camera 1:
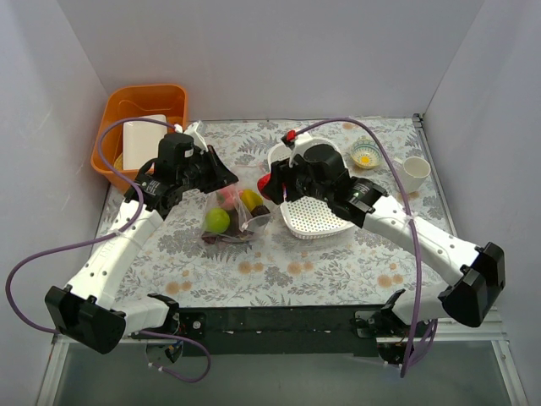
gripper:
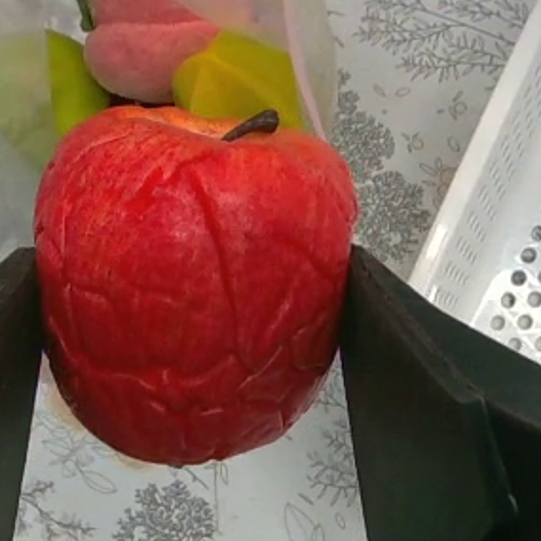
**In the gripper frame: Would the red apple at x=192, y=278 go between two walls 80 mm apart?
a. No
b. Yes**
b

